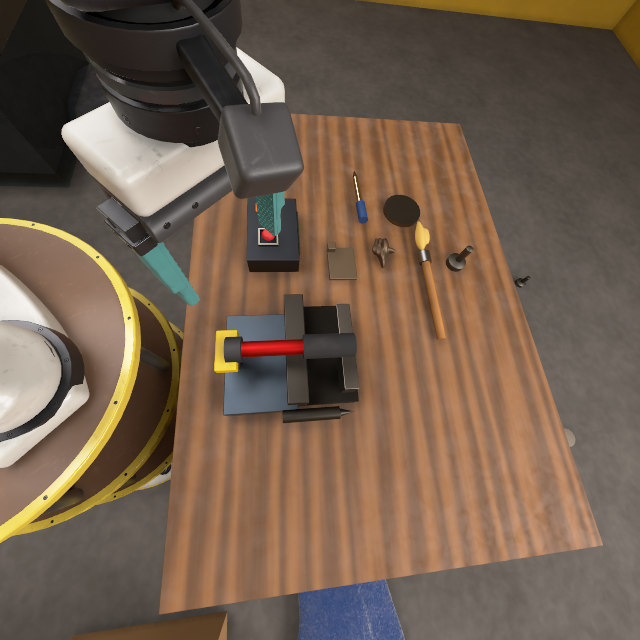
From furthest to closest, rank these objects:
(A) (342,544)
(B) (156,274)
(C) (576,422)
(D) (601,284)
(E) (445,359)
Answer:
(D) (601,284) → (C) (576,422) → (E) (445,359) → (A) (342,544) → (B) (156,274)

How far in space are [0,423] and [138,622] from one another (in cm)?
120.7

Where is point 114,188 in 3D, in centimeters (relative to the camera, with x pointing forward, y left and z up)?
(13.8, 9.8, 6.3)

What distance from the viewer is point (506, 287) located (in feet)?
2.535

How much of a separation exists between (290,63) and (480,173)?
1.666 metres

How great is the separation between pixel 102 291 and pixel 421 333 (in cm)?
66.9

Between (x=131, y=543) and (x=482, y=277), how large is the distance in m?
1.550

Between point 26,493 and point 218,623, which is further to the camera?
point 218,623

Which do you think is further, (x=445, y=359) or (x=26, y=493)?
(x=445, y=359)

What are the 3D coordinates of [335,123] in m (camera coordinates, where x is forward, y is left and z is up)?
(0.920, -0.049, 0.625)

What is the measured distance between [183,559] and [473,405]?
0.639 m

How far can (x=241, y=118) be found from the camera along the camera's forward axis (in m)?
0.093

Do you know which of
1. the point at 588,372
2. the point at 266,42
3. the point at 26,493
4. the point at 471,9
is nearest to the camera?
the point at 26,493

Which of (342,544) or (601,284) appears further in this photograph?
(601,284)

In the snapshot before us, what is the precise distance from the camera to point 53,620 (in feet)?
3.324

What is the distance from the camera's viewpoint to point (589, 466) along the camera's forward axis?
1409 mm

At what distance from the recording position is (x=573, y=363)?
159.7 cm

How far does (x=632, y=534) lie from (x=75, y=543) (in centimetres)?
236.9

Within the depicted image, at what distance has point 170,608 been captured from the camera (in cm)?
47.4

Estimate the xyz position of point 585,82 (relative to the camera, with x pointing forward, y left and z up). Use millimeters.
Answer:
(2604, -2391, 2138)

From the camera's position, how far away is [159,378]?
0.697 meters

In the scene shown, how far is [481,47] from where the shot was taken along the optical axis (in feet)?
8.573

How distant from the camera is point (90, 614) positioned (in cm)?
102.9
